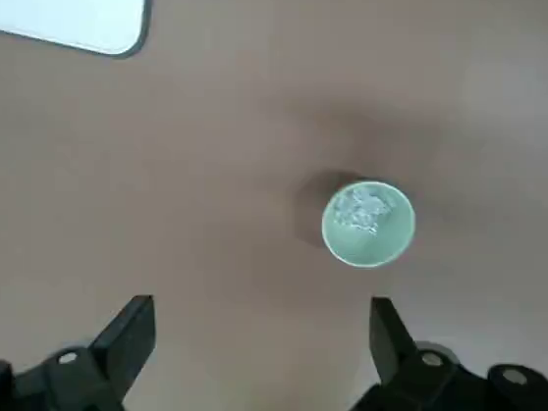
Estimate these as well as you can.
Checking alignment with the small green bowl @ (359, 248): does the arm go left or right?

right

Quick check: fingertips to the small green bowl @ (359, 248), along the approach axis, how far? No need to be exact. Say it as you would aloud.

thirty-six centimetres

